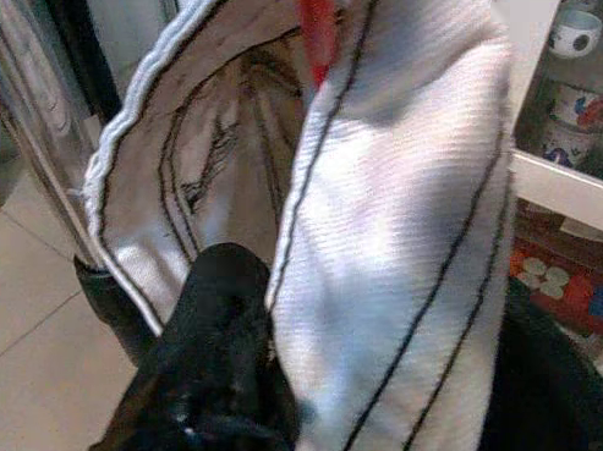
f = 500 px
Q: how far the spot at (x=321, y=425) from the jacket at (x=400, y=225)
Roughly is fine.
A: 3 centimetres
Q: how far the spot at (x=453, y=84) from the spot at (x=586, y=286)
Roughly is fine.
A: 87 centimetres
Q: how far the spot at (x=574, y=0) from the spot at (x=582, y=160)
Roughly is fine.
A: 20 centimetres
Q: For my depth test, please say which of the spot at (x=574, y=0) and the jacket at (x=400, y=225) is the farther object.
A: The spot at (x=574, y=0)
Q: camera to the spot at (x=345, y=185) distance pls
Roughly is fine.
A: 6 centimetres
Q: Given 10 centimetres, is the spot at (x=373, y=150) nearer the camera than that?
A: Yes
